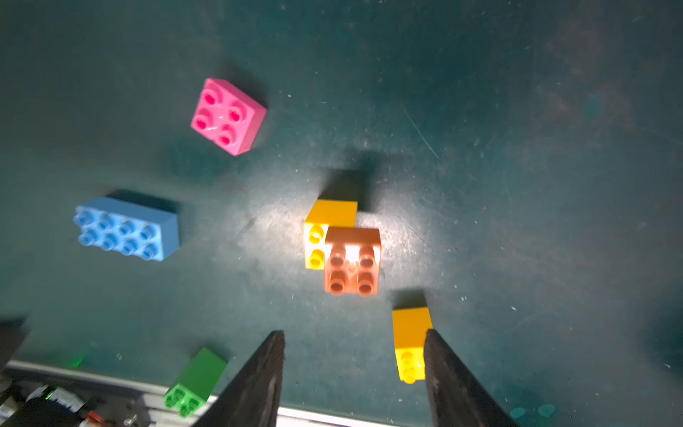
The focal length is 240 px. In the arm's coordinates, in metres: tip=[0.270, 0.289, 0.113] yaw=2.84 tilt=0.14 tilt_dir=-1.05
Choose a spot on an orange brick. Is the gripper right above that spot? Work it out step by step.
Orange brick: at (352, 245)
Going straight down, the gripper lands at: (356, 274)
Error right in the image ≈ -0.002 m
Error up in the image ≈ 0.017 m
Image right, in the arm's axes = (cos(yaw), sin(yaw)) = (cos(2.84), sin(2.84)) = (-0.955, 0.297)
Image up, in the arm's axes = (-sin(yaw), cos(yaw)) = (-0.297, -0.955)
Move = error right × image right + error up × image up = -0.002 × (-0.955, 0.297) + 0.017 × (-0.297, -0.955) = (-0.003, -0.017) m
Target = tip + move = (0.270, 0.289) + (-0.003, -0.017) = (0.267, 0.272) m
Distance to move = √((-0.003)² + (-0.017)²) = 0.017 m
Lined up (within 0.02 m)? 0.017 < 0.02, so yes
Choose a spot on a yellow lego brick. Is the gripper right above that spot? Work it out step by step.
Yellow lego brick: at (411, 321)
Going straight down, the gripper lands at: (356, 274)
Error right in the image ≈ 0.046 m
Error up in the image ≈ -0.075 m
Image right, in the arm's axes = (cos(yaw), sin(yaw)) = (cos(2.84), sin(2.84)) = (-0.955, 0.297)
Image up, in the arm's axes = (-sin(yaw), cos(yaw)) = (-0.297, -0.955)
Move = error right × image right + error up × image up = 0.046 × (-0.955, 0.297) + (-0.075) × (-0.297, -0.955) = (-0.022, 0.085) m
Target = tip + move = (0.270, 0.289) + (-0.022, 0.085) = (0.248, 0.374) m
Distance to move = √((-0.022)² + 0.085²) = 0.088 m
Lined up (within 0.02 m)? 0.088 ≥ 0.02, so no
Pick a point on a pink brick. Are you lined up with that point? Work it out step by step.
Pink brick: at (228, 114)
Going straight down, the gripper lands at: (356, 274)
Error right in the image ≈ -0.082 m
Error up in the image ≈ 0.079 m
Image right, in the arm's axes = (cos(yaw), sin(yaw)) = (cos(2.84), sin(2.84)) = (-0.955, 0.297)
Image up, in the arm's axes = (-sin(yaw), cos(yaw)) = (-0.297, -0.955)
Move = error right × image right + error up × image up = -0.082 × (-0.955, 0.297) + 0.079 × (-0.297, -0.955) = (0.055, -0.100) m
Target = tip + move = (0.270, 0.289) + (0.055, -0.100) = (0.325, 0.189) m
Distance to move = √(0.055² + (-0.100)²) = 0.114 m
Lined up (within 0.02 m)? 0.114 ≥ 0.02, so no
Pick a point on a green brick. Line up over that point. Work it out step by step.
Green brick: at (186, 397)
Going straight down, the gripper lands at: (356, 274)
Error right in the image ≈ -0.162 m
Error up in the image ≈ -0.160 m
Image right, in the arm's axes = (cos(yaw), sin(yaw)) = (cos(2.84), sin(2.84)) = (-0.955, 0.297)
Image up, in the arm's axes = (-sin(yaw), cos(yaw)) = (-0.297, -0.955)
Move = error right × image right + error up × image up = -0.162 × (-0.955, 0.297) + (-0.160) × (-0.297, -0.955) = (0.202, 0.105) m
Target = tip + move = (0.270, 0.289) + (0.202, 0.105) = (0.472, 0.394) m
Distance to move = √(0.202² + 0.105²) = 0.228 m
Lined up to begin with (within 0.02 m)? 0.228 ≥ 0.02, so no
